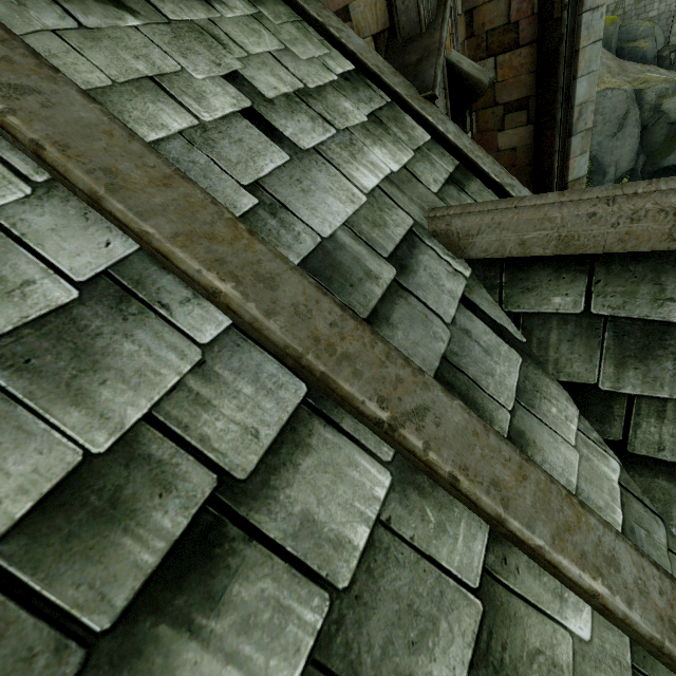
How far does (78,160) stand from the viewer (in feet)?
6.47

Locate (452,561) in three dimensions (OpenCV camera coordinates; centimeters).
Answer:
(69, 135, 204)

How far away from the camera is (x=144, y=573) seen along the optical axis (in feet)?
4.63

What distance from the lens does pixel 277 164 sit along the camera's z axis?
115 inches

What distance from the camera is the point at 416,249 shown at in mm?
3293

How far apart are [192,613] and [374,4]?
7.34 meters

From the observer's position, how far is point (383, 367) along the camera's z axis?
7.52ft

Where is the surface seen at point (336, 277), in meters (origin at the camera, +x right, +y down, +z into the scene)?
(-0.01, -0.48, 2.65)

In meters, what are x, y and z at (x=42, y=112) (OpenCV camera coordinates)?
(-1.75, -1.34, 2.01)

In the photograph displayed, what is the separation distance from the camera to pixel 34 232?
1803 mm

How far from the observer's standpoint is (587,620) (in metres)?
2.29

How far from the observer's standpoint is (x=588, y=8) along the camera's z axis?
5762 mm

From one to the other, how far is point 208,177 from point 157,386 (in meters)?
1.63

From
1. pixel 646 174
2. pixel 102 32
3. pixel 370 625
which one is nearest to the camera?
pixel 370 625

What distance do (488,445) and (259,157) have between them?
2.89 metres

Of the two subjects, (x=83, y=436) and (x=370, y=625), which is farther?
(x=370, y=625)

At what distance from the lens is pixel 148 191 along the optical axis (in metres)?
2.09

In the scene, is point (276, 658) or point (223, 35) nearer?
point (276, 658)

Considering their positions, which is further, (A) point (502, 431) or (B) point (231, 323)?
(A) point (502, 431)

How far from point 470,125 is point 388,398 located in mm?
5813

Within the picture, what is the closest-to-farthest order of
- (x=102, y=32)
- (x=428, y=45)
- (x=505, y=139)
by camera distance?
1. (x=102, y=32)
2. (x=428, y=45)
3. (x=505, y=139)

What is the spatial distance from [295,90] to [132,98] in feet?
5.72

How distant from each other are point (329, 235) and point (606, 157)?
26.3 meters
